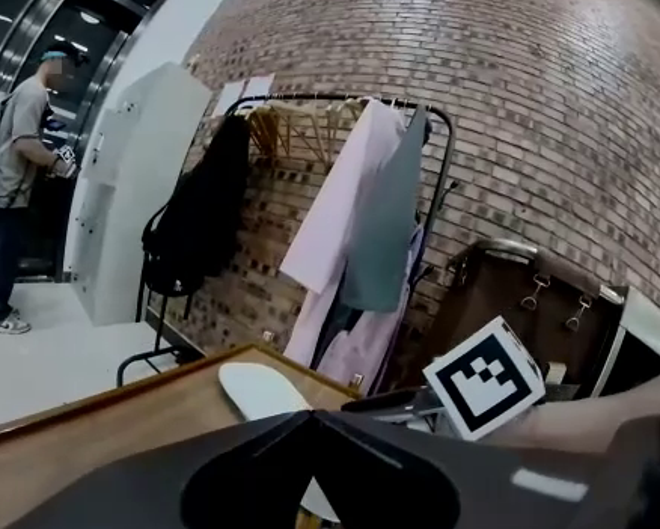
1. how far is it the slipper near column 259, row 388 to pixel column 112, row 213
Approximately 1.550 meters
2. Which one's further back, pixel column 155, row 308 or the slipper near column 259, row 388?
Pixel column 155, row 308
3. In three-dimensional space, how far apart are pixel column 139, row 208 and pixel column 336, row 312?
Approximately 1.504 meters
